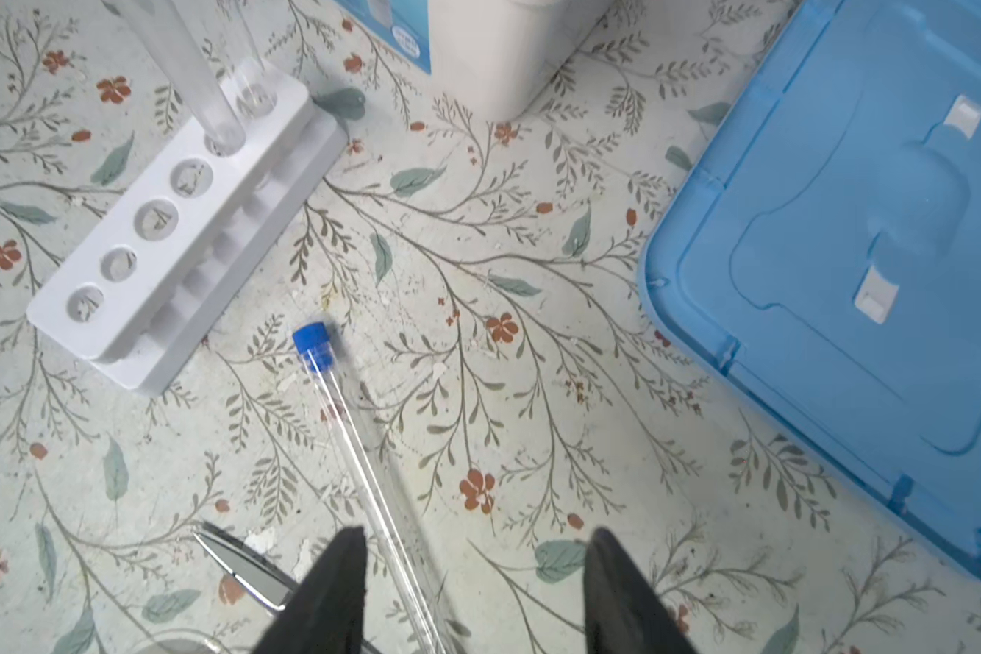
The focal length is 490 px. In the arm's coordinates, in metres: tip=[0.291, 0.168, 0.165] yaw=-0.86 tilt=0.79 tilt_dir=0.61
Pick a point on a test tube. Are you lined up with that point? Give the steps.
Test tube: pixel (392, 519)
Spot straight below the gripper: (437, 489)
Offset right in the image ≈ -0.020 m
Offset up in the image ≈ -0.011 m
Image right, in the arm's axes = (cos(yaw), sin(yaw)) = (cos(-0.86), sin(-0.86)) = (0.652, -0.758)
Image up, in the arm's axes = (-sin(yaw), cos(yaw)) = (0.758, 0.652)
Move = offset right × image right + offset up × image up = -0.020 × (0.652, -0.758) + (-0.011) × (0.758, 0.652) = (-0.021, 0.008) m
Target = tip + move = (0.291, 0.168) + (-0.021, 0.008) = (0.270, 0.176) m
Length of the move = √((-0.021)² + 0.008²) = 0.022 m
Lined up (within 0.02 m)? 0.022 ≥ 0.02, so no
